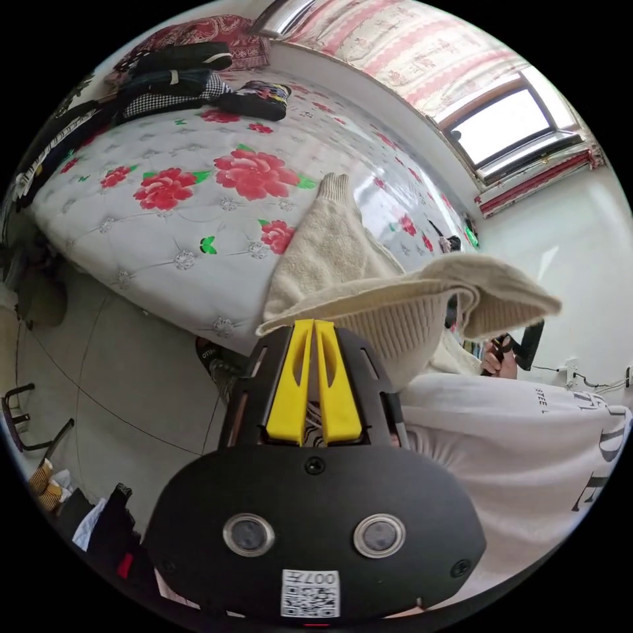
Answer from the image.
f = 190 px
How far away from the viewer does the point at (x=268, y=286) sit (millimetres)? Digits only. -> 291
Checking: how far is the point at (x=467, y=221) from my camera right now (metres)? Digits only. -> 1.515
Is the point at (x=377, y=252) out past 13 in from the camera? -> Yes
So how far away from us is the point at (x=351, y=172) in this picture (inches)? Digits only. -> 20.5
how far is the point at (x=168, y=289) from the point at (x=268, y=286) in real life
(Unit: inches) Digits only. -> 6.2
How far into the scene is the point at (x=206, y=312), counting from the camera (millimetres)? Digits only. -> 244
